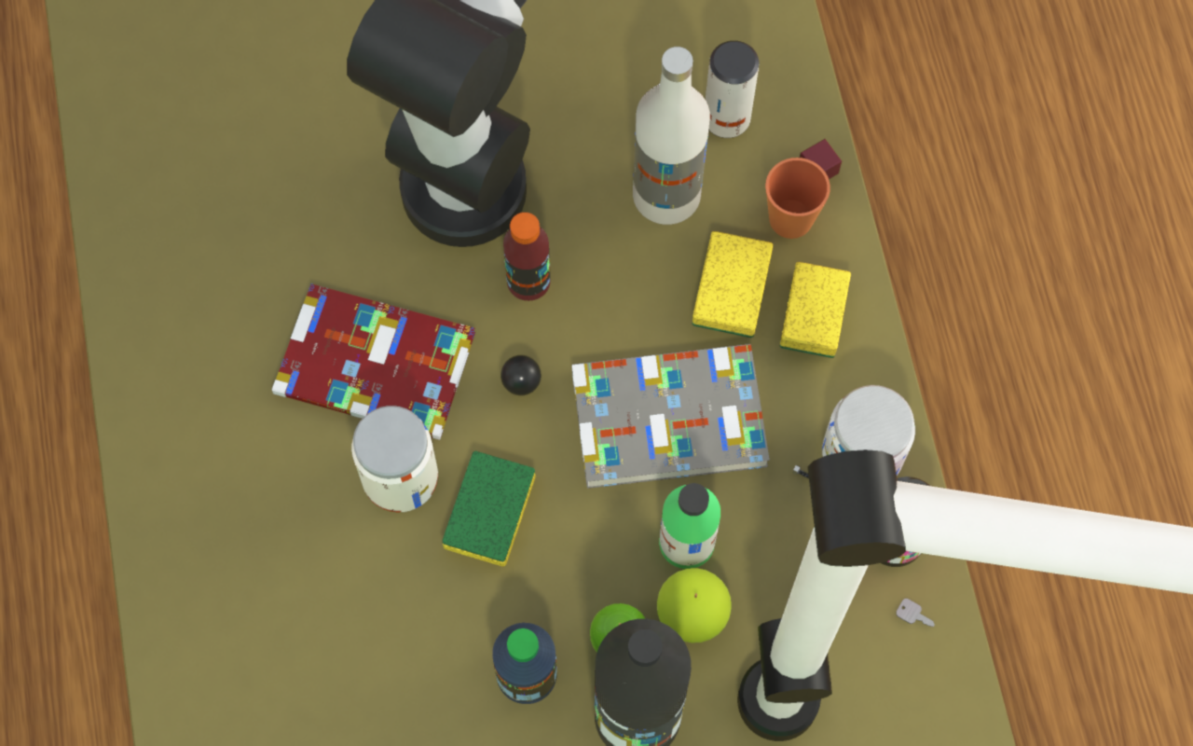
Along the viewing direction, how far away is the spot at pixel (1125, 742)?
About 2.95 metres.

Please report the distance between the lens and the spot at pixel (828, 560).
About 1.48 metres.

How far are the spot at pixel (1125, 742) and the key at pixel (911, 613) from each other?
About 0.95 metres.

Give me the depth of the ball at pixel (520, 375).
About 2.19 metres.

